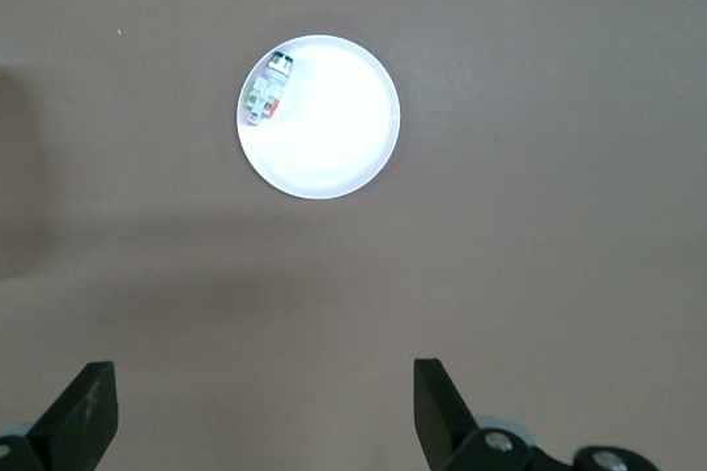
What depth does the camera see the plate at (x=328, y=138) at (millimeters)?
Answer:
589 millimeters
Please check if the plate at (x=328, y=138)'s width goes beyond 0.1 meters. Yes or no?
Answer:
yes
